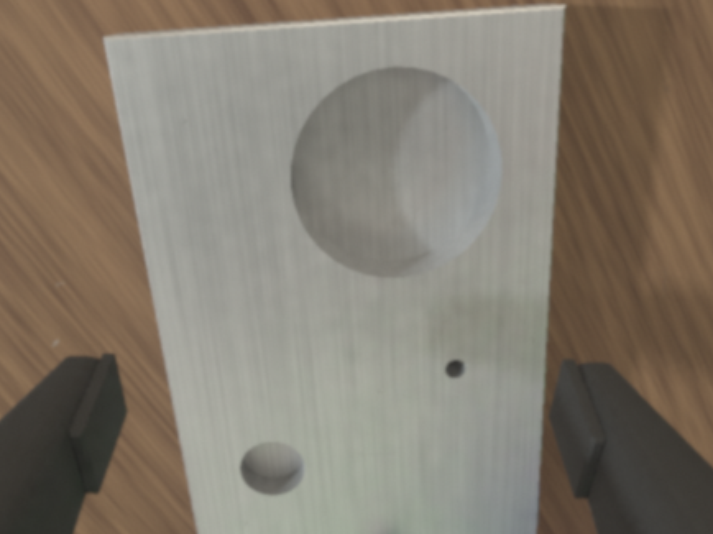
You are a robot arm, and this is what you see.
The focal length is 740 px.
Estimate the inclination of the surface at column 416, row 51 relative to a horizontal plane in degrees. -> 0
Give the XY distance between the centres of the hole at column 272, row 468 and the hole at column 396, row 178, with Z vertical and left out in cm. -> 6.8
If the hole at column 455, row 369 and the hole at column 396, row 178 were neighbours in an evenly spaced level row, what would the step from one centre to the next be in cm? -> 4.2
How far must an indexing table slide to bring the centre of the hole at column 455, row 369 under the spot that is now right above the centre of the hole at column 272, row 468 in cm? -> 4.5
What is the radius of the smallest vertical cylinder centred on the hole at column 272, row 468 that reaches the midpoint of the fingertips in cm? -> 4.0
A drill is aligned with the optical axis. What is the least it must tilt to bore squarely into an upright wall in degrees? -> 70
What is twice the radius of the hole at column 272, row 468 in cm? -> 1.4
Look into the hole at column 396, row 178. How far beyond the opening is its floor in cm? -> 1.0
